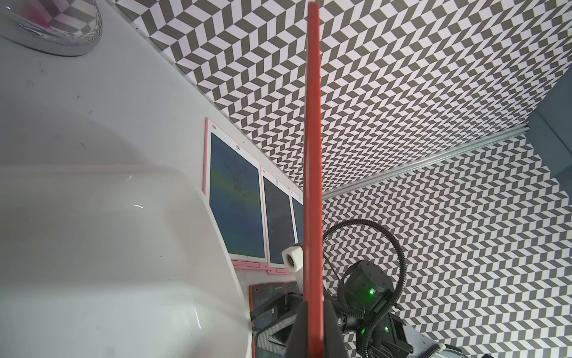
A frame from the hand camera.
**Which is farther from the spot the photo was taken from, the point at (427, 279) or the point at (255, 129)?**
point at (427, 279)

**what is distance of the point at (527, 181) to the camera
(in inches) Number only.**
28.8

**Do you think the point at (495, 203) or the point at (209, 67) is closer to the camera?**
point at (209, 67)

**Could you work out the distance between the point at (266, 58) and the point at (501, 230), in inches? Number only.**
38.0

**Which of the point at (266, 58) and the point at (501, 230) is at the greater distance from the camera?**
point at (501, 230)

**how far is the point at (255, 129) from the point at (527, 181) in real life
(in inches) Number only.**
39.0

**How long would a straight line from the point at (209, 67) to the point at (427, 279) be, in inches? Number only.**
38.7

